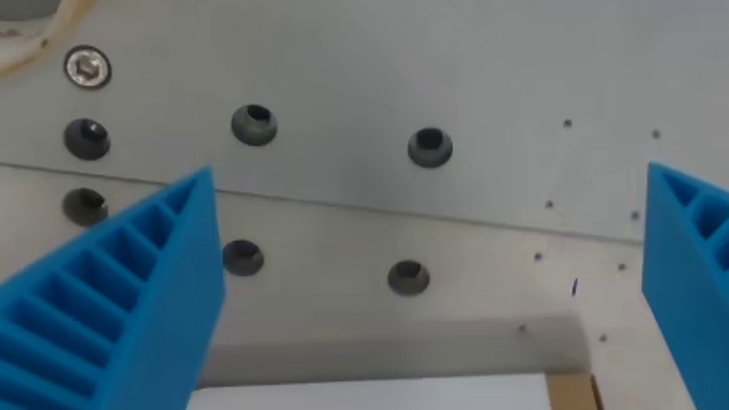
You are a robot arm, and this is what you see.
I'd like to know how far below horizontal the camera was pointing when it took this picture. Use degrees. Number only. 63
